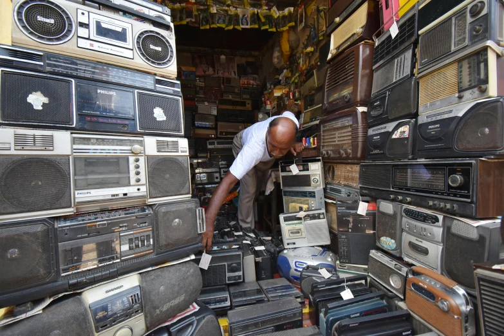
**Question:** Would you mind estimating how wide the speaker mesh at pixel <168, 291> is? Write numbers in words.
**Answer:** twenty centimetres

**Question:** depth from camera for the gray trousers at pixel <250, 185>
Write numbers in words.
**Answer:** two hundred sixteen centimetres

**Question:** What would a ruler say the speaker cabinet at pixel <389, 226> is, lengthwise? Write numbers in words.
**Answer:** twenty-three centimetres

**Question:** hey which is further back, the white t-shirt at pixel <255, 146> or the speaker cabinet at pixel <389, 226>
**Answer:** the white t-shirt

